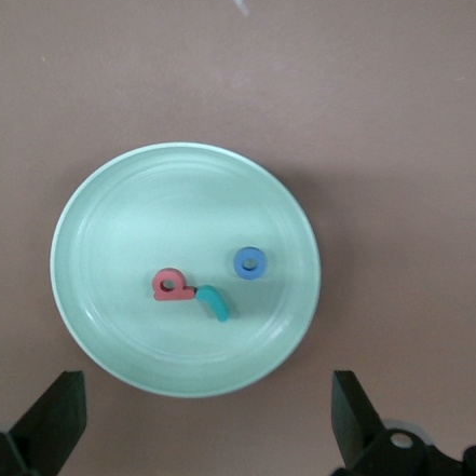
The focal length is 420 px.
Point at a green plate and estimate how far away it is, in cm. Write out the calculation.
Pixel: (114, 229)
Endpoints: (51, 270), (320, 270)
Apparent size = 320 − 51 = 269 px
True size ≈ 19.9 cm
Distance from the camera = focal length × true size ÷ apparent size = 420 × 19.9 ÷ 269 = 31.1 cm
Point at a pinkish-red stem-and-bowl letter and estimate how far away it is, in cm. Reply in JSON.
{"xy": [171, 284], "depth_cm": 33.1}
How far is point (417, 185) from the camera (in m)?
0.320
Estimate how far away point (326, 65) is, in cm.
30.2
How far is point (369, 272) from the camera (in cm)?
33.4
